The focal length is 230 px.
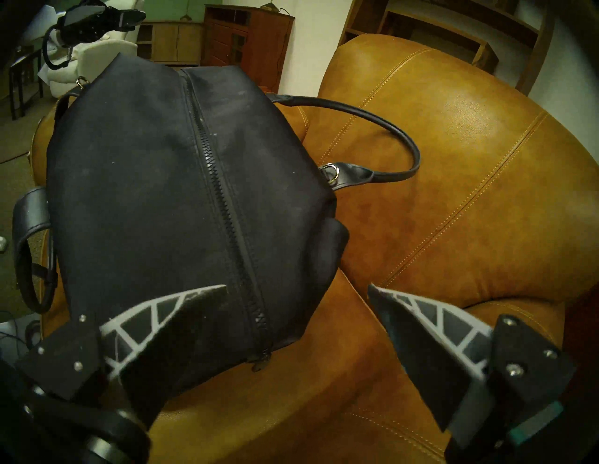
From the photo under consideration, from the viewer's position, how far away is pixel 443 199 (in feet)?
1.157

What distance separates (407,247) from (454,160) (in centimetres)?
16.5

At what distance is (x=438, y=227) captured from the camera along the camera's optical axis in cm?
35.6

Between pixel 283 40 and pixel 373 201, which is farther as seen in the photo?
pixel 283 40

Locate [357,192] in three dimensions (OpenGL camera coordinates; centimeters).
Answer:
(12.4, 7.0, -45.4)

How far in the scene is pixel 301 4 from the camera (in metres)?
1.817

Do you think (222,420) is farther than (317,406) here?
No

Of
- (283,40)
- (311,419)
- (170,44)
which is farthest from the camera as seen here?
(170,44)

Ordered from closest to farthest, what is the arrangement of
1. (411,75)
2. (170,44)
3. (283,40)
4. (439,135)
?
(439,135)
(411,75)
(283,40)
(170,44)

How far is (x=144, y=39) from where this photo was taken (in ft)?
8.328

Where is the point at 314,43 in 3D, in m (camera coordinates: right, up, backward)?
(0.160, 1.647, -1.849)

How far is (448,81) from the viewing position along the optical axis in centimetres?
37.1

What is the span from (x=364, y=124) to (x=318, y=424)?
1.684 feet

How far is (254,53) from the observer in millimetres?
2010

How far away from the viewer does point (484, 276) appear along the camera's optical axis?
0.327 meters

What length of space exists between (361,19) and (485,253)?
5.501ft

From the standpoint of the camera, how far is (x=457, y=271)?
34.6cm

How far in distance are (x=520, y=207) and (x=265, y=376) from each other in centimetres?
44.3

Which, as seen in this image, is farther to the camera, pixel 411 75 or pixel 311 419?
pixel 411 75

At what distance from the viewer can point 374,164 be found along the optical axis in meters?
0.431

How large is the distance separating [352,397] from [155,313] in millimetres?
318

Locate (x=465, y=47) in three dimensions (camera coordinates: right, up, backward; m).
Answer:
(0.894, 0.949, -0.936)

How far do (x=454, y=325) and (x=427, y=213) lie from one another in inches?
13.81
